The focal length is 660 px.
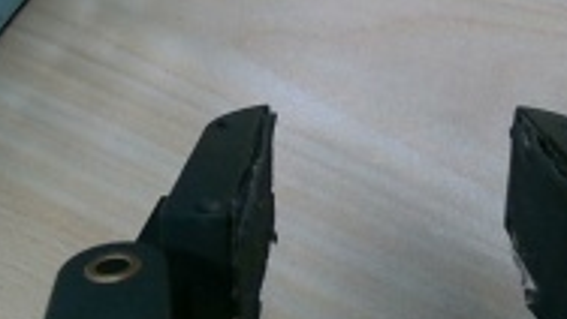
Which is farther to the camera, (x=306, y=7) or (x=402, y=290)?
(x=306, y=7)

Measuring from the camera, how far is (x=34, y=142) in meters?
0.16

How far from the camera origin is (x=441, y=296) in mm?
126

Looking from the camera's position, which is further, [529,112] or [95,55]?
[95,55]

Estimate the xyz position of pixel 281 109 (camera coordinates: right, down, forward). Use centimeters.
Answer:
(0.0, -1.1, 14.8)

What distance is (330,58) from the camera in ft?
0.50

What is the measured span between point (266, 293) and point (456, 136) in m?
0.05

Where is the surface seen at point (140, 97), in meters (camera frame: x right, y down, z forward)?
(-0.033, -0.015, 0.156)

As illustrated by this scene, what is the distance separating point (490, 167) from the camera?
0.439ft

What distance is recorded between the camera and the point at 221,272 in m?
0.07

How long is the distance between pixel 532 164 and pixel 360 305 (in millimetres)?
54

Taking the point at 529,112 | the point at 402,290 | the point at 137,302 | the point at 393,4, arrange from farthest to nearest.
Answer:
1. the point at 393,4
2. the point at 402,290
3. the point at 529,112
4. the point at 137,302

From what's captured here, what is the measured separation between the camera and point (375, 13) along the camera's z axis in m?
0.15

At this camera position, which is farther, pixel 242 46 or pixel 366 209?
pixel 242 46

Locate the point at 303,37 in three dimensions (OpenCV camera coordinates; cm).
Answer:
(0.5, -2.9, 15.5)

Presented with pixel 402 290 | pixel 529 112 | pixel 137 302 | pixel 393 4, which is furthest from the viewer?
pixel 393 4

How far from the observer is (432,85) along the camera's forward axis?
14.3 centimetres

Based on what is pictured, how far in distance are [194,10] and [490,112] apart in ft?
0.25

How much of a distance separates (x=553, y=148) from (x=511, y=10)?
7.4 cm

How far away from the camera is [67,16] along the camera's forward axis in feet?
0.56

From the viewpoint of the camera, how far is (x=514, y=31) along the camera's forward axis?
0.476 ft

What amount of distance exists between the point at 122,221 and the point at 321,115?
4.8 cm
